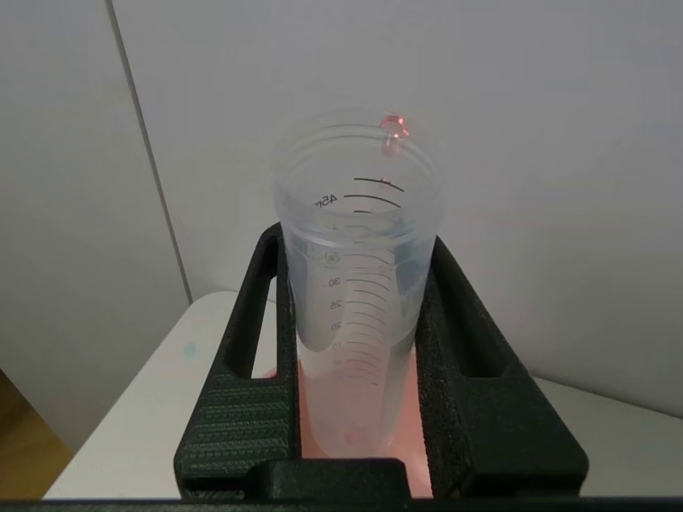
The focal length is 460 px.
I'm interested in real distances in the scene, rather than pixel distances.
| Euclidean point column 146, row 433–point column 223, row 169 | 17.4 cm |
| point column 219, row 303 z distance from camera | 35.6 cm |
| range to point column 625, row 327 | 27.1 cm |
| point column 146, row 433 z-depth | 28.4 cm |
| point column 159, row 304 range from camera | 40.8 cm |
